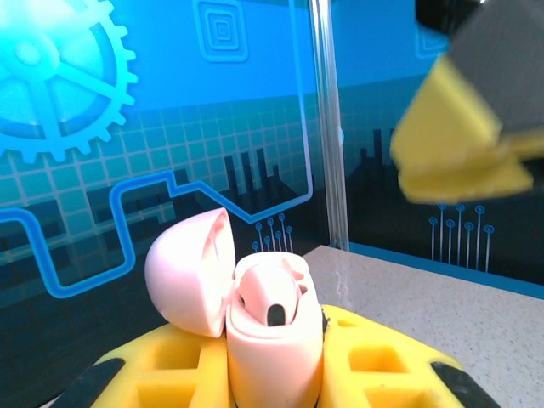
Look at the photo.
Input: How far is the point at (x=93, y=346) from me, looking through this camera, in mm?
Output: 532 millimetres
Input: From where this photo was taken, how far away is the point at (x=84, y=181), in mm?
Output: 503 millimetres
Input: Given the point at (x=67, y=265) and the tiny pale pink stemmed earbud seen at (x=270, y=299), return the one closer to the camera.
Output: the tiny pale pink stemmed earbud seen at (x=270, y=299)
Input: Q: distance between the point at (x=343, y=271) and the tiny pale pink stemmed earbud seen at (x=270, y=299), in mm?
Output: 720 millimetres
